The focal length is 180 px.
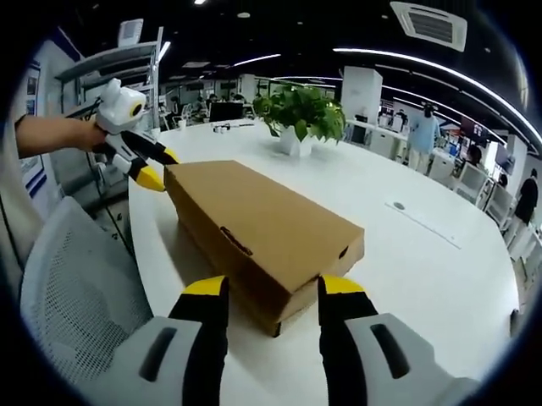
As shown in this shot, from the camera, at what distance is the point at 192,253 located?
268 millimetres

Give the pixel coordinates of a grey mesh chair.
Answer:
(72, 296)

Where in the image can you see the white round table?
(423,262)

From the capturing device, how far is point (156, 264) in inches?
9.31

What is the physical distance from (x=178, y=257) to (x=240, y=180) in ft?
0.58

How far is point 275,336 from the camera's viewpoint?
0.16 m

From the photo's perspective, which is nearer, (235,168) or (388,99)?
(235,168)

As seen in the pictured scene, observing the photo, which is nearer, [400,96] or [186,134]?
[186,134]

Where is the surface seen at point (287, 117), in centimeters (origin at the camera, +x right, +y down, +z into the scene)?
(5.6, -30.0, 59.5)

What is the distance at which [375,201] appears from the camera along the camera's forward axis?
17.53 inches

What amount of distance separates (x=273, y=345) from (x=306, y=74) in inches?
274.79

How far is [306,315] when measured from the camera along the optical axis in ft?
0.63

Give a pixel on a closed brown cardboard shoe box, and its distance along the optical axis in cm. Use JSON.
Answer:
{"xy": [259, 232], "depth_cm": 13.3}

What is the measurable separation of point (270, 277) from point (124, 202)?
7.500ft

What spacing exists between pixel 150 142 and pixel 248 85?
693.0 centimetres

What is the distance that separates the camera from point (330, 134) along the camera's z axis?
0.64 meters

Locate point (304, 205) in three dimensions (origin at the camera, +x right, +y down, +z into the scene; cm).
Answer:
(3.1, 0.5, 16.9)

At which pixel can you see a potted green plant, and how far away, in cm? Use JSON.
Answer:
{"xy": [300, 114], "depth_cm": 58.0}

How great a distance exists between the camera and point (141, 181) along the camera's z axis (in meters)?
0.20

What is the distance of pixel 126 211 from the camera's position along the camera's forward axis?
145.2 cm

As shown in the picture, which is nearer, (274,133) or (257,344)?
(257,344)
